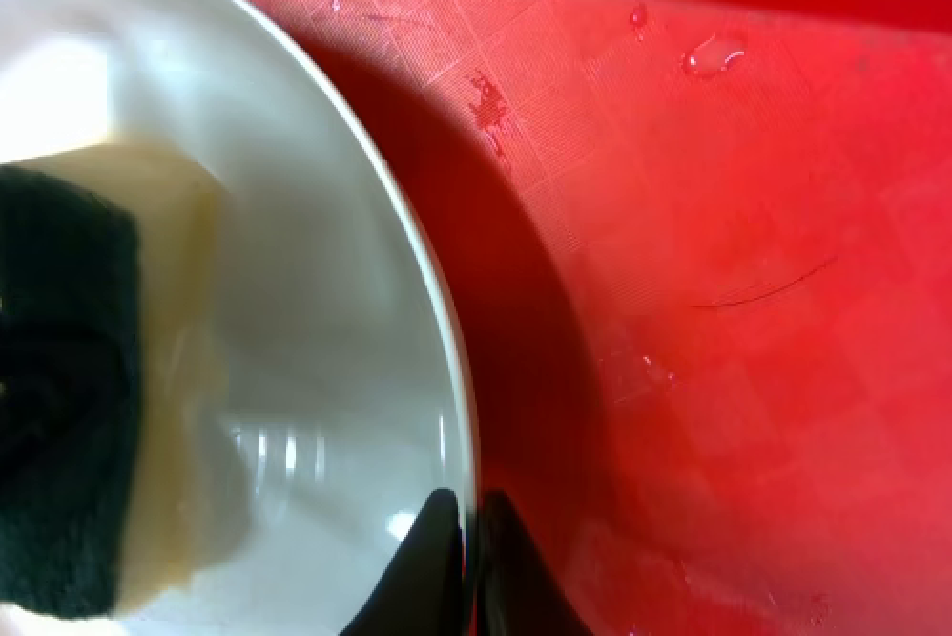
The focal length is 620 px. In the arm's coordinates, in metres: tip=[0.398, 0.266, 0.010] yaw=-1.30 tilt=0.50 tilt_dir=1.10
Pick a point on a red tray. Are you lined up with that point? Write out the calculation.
Red tray: pixel (760, 245)
Spot straight below the gripper: (498, 482)
Error right in the image ≈ 0.040 m
Error up in the image ≈ 0.042 m
Image right, in the arm's axes = (cos(yaw), sin(yaw)) = (cos(-1.30), sin(-1.30)) = (0.267, -0.964)
Image up, in the arm's axes = (-sin(yaw), cos(yaw)) = (0.964, 0.267)
Move = error right · image right + error up · image up = 0.040 · (0.267, -0.964) + 0.042 · (0.964, 0.267) = (0.051, -0.027) m
Target = tip + move = (0.398, 0.266) + (0.051, -0.027) = (0.449, 0.239) m
Distance to move = √(0.051² + (-0.027)²) = 0.058 m
Lined up (within 0.02 m)? 0.058 ≥ 0.02, so no
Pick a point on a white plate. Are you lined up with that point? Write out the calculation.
White plate: pixel (73, 46)
Spot straight below the gripper: (498, 482)
Error right in the image ≈ -0.091 m
Error up in the image ≈ 0.081 m
Image right, in the arm's axes = (cos(yaw), sin(yaw)) = (cos(-1.30), sin(-1.30)) = (0.267, -0.964)
Image up, in the arm's axes = (-sin(yaw), cos(yaw)) = (0.964, 0.267)
Move = error right · image right + error up · image up = -0.091 · (0.267, -0.964) + 0.081 · (0.964, 0.267) = (0.054, 0.109) m
Target = tip + move = (0.398, 0.266) + (0.054, 0.109) = (0.452, 0.375) m
Distance to move = √(0.054² + 0.109²) = 0.122 m
Lined up (within 0.02 m)? 0.122 ≥ 0.02, so no
